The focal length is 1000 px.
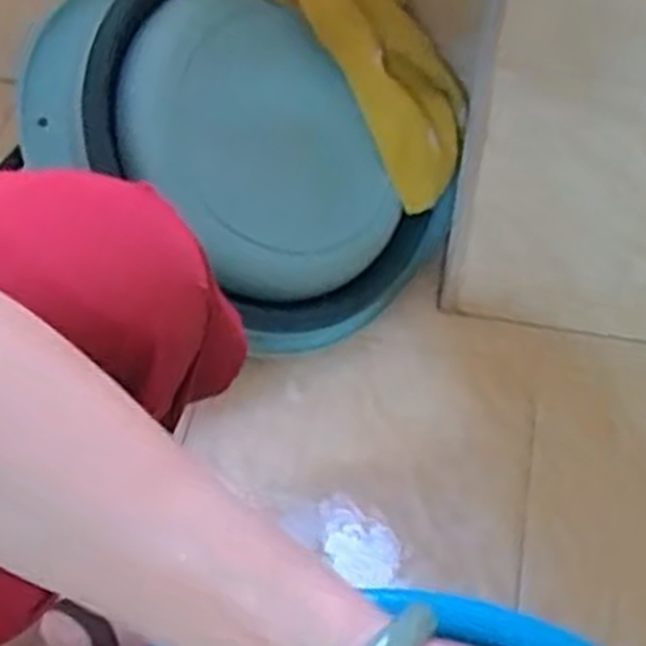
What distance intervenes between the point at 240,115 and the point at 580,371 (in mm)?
370

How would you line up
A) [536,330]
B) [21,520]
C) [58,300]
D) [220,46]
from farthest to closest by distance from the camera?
[536,330] → [220,46] → [58,300] → [21,520]

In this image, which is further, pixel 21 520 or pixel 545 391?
pixel 545 391

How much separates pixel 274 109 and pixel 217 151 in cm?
5.9

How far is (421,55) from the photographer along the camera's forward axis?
0.910 metres

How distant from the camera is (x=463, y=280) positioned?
2.969 feet

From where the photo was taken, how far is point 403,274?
913mm

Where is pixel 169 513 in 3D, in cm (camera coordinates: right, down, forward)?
(-5.2, 6.4, 33.8)

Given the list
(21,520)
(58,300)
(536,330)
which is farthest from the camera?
(536,330)

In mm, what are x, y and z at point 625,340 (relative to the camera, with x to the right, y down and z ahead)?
(283, 16, 927)

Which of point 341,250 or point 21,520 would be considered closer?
point 21,520

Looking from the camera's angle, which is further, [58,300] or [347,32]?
[347,32]

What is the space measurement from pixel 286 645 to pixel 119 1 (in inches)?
23.39

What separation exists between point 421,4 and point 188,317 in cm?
67.7

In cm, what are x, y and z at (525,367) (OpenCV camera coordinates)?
(17.9, 4.0, 88.1)

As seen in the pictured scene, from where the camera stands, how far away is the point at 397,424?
0.868 meters

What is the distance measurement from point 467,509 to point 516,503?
0.041 m

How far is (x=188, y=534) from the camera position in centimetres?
33.8

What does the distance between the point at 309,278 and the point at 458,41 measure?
1.068 ft

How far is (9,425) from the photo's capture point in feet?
1.073

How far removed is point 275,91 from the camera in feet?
2.701

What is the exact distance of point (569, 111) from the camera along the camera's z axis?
2.521 feet

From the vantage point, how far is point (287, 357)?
0.899 meters
